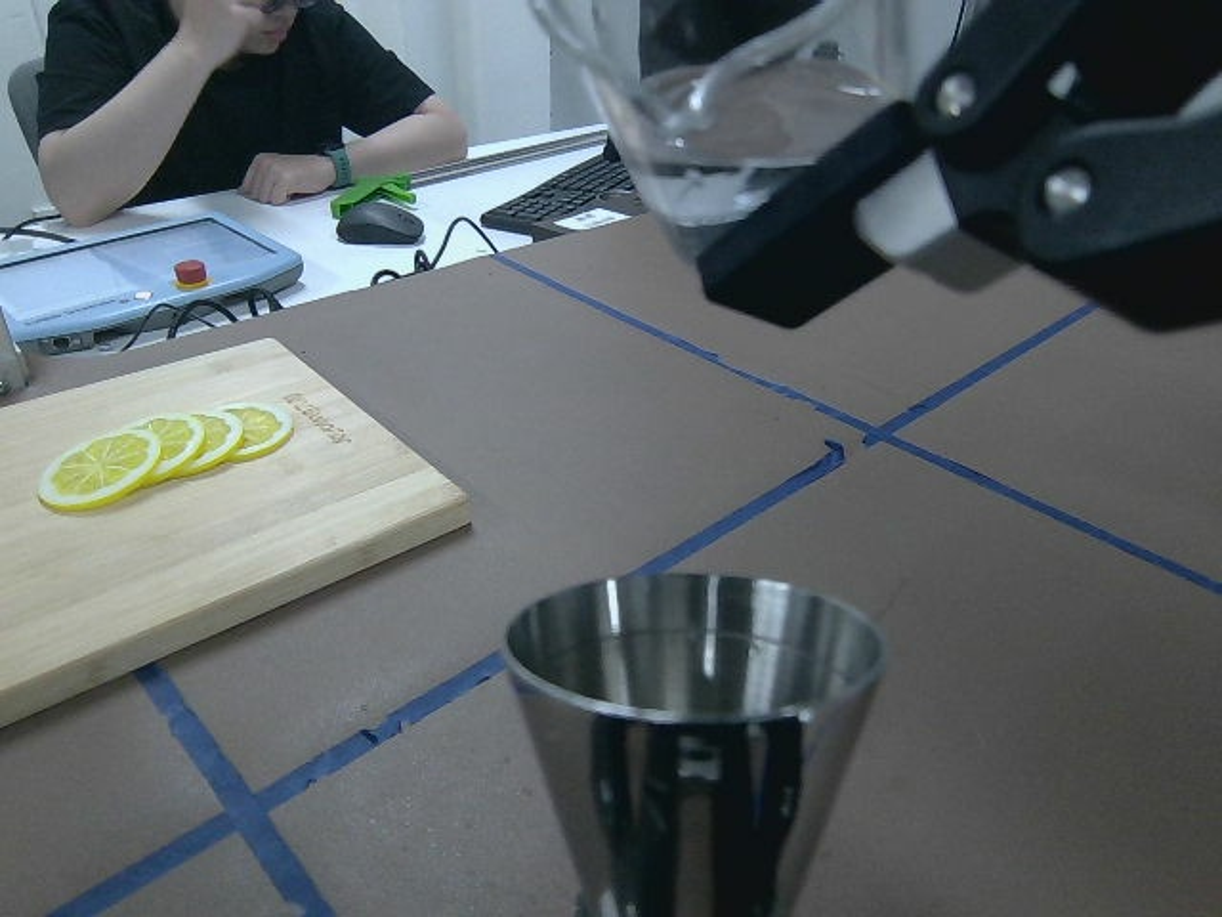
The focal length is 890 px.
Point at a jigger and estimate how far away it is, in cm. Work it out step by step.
Position in the image: (676, 803)
Edge pixels: (533, 745), (852, 745)
Size in pixels = 852 - 533 = 319 px
Actual size: about 3.7 cm
Depth = focal length * actual size / size in pixels = 890 * 3.7 / 319 = 10.3 cm
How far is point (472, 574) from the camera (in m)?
0.42
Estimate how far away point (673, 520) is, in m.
0.46
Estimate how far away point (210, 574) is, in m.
0.39
